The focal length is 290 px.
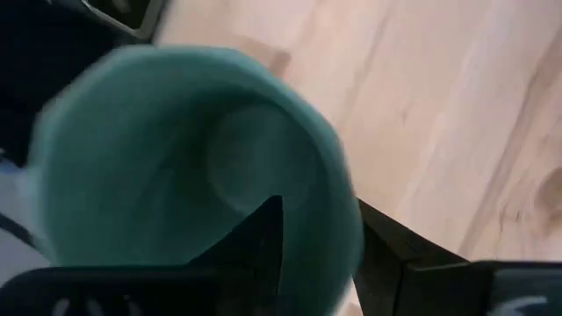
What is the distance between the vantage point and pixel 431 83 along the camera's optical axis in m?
0.15

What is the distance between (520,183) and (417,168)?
0.05 metres

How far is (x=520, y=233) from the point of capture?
0.475 ft

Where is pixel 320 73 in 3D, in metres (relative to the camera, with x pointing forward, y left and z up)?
(0.168, -0.020, 0.051)

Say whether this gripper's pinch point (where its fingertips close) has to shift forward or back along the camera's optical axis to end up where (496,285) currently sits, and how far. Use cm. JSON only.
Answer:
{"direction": "back", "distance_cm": 7.1}

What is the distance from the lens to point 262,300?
6.2 cm

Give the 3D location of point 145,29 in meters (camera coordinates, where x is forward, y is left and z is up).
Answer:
(0.182, 0.090, 0.083)

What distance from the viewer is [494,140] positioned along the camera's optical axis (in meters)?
0.15

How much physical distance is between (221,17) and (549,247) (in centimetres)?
22.2

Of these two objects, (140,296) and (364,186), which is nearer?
(140,296)

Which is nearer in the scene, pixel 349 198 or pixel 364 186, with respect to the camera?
pixel 349 198

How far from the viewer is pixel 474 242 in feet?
0.49

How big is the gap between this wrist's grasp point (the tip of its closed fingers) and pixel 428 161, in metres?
0.08

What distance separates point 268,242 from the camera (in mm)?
71

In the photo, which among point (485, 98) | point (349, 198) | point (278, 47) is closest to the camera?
point (349, 198)

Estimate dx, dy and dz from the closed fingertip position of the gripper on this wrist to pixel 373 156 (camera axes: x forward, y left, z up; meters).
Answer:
(0.052, -0.039, 0.020)

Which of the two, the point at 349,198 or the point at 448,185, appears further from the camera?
the point at 448,185

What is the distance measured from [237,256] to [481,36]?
167mm

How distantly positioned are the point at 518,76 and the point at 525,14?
0.104ft

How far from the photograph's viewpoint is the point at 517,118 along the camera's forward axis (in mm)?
145

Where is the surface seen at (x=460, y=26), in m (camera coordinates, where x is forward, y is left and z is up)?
(0.151, -0.093, 0.071)

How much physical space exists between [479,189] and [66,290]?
17.2 cm

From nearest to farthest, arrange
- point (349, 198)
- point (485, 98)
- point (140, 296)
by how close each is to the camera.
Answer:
1. point (140, 296)
2. point (349, 198)
3. point (485, 98)

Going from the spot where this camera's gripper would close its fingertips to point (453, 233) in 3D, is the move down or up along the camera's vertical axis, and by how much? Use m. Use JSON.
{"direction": "down", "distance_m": 0.021}

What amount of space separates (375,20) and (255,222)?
0.455ft

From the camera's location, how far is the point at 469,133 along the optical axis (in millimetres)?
150

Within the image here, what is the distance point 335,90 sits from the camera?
16.6cm
